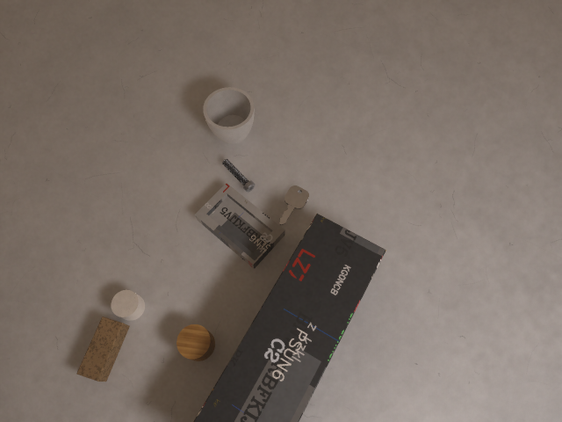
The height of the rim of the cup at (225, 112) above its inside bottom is 4 cm.
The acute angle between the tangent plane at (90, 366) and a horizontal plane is 0 deg.
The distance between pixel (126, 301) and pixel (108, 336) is 3 cm.
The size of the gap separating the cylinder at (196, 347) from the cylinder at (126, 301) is 5 cm.
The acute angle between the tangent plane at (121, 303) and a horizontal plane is 0 deg.
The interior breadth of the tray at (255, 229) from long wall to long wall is 3 cm.
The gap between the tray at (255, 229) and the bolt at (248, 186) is 1 cm.
